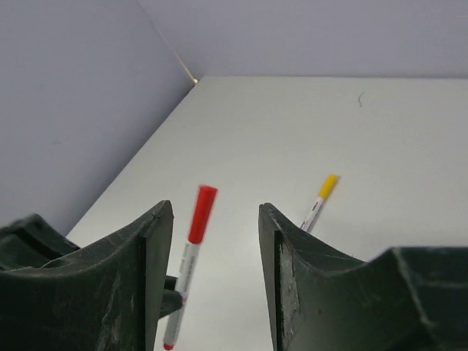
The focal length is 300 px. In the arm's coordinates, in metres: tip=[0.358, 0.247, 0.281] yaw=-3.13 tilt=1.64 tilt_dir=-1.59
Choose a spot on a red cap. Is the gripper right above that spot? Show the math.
Red cap: at (207, 192)
Where the gripper would land: (341, 340)
Error right in the picture ≈ -0.023 m
Error up in the picture ≈ 0.032 m
Picture right, in the arm's axes = (cos(yaw), sin(yaw)) = (cos(-3.13), sin(-3.13)) = (-1.000, -0.012)
Picture up, in the arm's axes = (-sin(yaw), cos(yaw)) = (0.012, -1.000)
Move = error right × picture right + error up × picture up = -0.023 × (-1.000, -0.012) + 0.032 × (0.012, -1.000) = (0.023, -0.032) m
Target = tip + move = (0.358, 0.247) + (0.023, -0.032) = (0.381, 0.215) m
Distance to move = √(0.023² + (-0.032)²) = 0.039 m
Lined up (within 0.02 m)? 0.039 ≥ 0.02, so no
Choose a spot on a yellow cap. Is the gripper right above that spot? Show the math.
Yellow cap: at (326, 188)
Where the gripper would land: (341, 340)
Error right in the picture ≈ 0.030 m, ignoring height (the point only appears left of the landing spot because of the viewpoint)
Error up in the picture ≈ 0.195 m
Picture right, in the arm's axes = (cos(yaw), sin(yaw)) = (cos(-3.13), sin(-3.13)) = (-1.000, -0.012)
Picture up, in the arm's axes = (-sin(yaw), cos(yaw)) = (0.012, -1.000)
Move = error right × picture right + error up × picture up = 0.030 × (-1.000, -0.012) + 0.195 × (0.012, -1.000) = (-0.028, -0.195) m
Target = tip + move = (0.358, 0.247) + (-0.028, -0.195) = (0.330, 0.052) m
Distance to move = √((-0.028)² + (-0.195)²) = 0.197 m
Lined up (within 0.02 m)? 0.197 ≥ 0.02, so no
